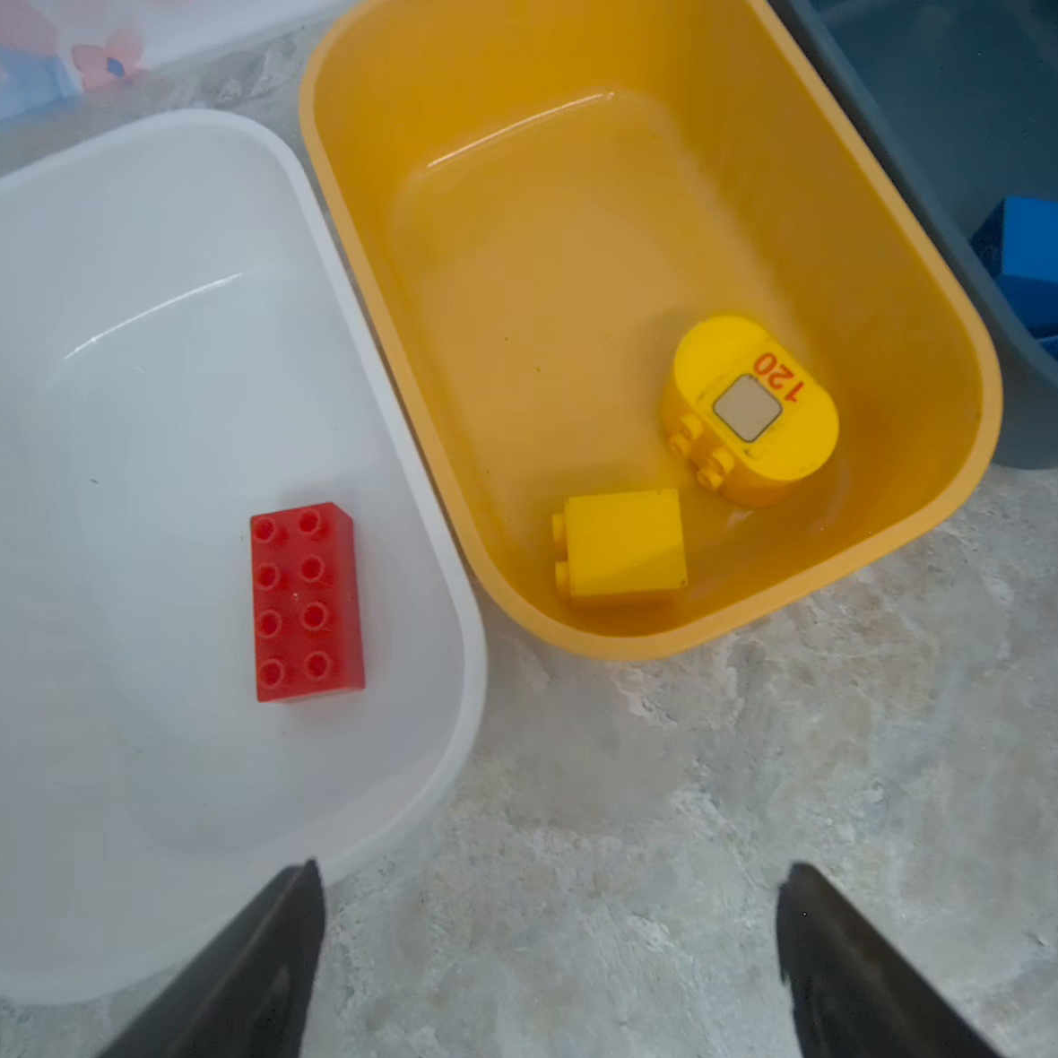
Q: Looking from the camera, where would a wedge on the red eight-stud brick at 307,602 stop it from drifting sideways into the square yellow brick at 619,550, left or right?
A: Right.
Q: If the red eight-stud brick at 307,602 shifted slightly left in the frame, would the horizontal distance between the red eight-stud brick at 307,602 and the square yellow brick at 619,550 shrink?
A: No.
